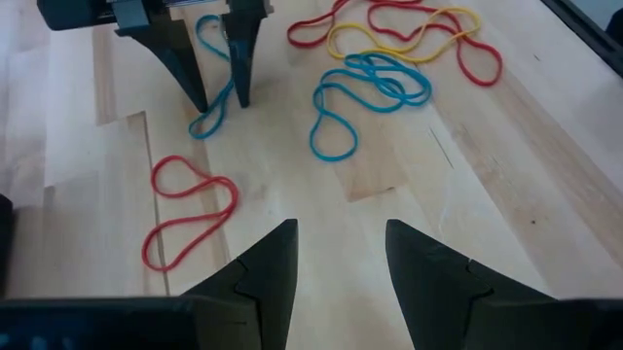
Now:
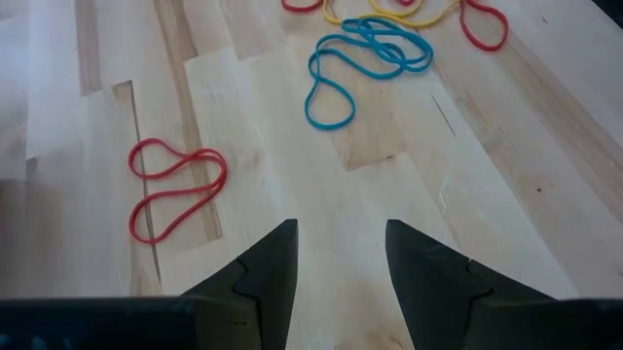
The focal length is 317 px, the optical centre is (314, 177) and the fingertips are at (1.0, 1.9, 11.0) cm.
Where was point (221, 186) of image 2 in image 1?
[230, 214]
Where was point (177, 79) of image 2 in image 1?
[188, 110]
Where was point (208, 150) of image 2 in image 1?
[219, 177]
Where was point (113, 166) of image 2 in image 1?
[127, 195]
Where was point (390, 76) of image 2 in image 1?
[391, 110]
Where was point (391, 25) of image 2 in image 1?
[392, 61]
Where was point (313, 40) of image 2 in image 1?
[318, 74]
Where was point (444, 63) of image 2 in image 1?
[442, 98]
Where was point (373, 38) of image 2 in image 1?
[374, 73]
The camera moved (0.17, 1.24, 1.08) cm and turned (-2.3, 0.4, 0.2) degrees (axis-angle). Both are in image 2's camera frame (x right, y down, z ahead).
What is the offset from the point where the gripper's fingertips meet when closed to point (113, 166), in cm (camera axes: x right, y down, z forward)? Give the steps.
Match in image 1: (127, 195)
Lens distortion: small
Without the rotation = (127, 195) rotated by (2.3, -0.4, -0.2) degrees = (124, 183)
Shift in y = 183 - 166 = 17 px
Pixels from centre = 183 - 177 = 6 px
Depth = (focal length * move down - pixels from centre * move ahead) / shift = (317 * 1.24 - 6 * 1.08) / 17 = (393.08 - 6.48) / 17 = 386.6 / 17 = 22.7 cm
Right of the camera = (x - centre x) * depth / focal length = (113 - 314) * 22.7 / 317 = -14.4 cm
Down from the camera = (y - centre y) * depth / focal length = (166 - 177) * 22.7 / 317 = -0.8 cm
From the fingertips = (right, down, depth) - fingertips = (-14.4, -0.8, 22.7) - (1.0, 1.9, 11.0) = (-15.4, -2.7, 11.7) cm
Between the fingers? no
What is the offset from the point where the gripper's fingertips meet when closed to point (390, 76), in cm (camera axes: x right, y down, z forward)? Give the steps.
Match in image 1: (391, 110)
Lens distortion: small
Without the rotation = (391, 110) rotated by (2.3, -0.4, -0.2) degrees = (389, 96)
Shift in y = 96 - 76 = 20 px
Pixels from centre = 96 - 177 = -81 px
Depth = (focal length * move down - pixels from centre * move ahead) / shift = (317 * 1.24 - (-81) * 1.08) / 20 = (393.08 - (-87.48)) / 20 = 480.56 / 20 = 24.0 cm
Right of the camera ~ 5.8 cm
Down from the camera ~ -7.8 cm
From the fingertips = (right, down, depth) - fingertips = (5.8, -7.8, 24.0) - (1.0, 1.9, 11.0) = (4.8, -9.7, 13.0) cm
Between the fingers? no
